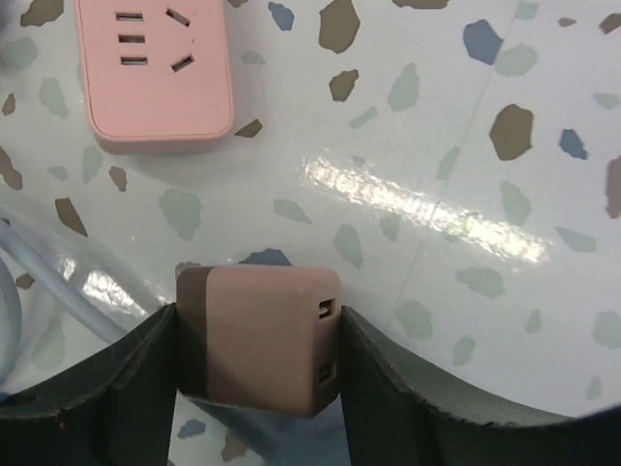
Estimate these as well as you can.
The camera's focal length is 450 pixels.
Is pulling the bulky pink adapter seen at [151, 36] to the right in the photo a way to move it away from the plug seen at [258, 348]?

no

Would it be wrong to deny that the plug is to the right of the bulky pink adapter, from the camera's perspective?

yes

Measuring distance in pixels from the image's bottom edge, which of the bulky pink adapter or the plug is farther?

the bulky pink adapter

